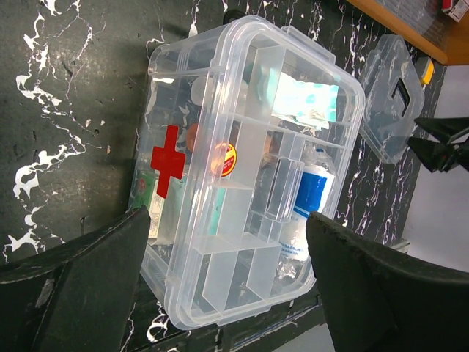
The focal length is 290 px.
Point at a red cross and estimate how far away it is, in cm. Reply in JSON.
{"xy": [168, 160], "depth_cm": 22.2}
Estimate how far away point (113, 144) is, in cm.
25.8
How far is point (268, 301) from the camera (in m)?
0.246
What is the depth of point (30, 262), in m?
0.079
